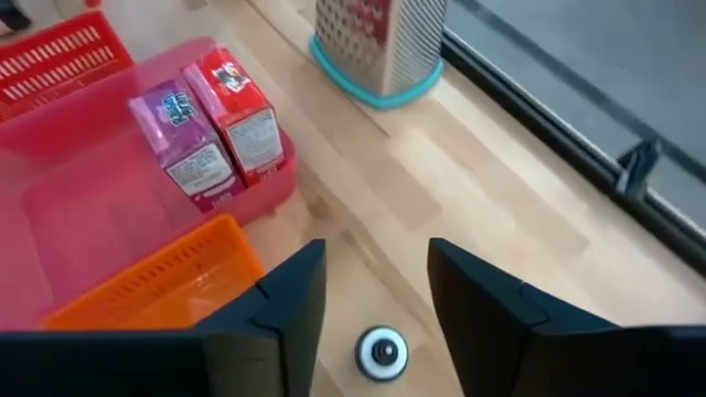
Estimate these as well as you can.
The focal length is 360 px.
Q: Suppose a sheet of paper hides the photo's right half. Would most of the red box @ (232, 97) be hidden?
A) yes
B) no
A: B
Q: Where, left or right, would the red box @ (232, 97) be in a top-bottom flipped copy of the picture?
A) left
B) right
A: A
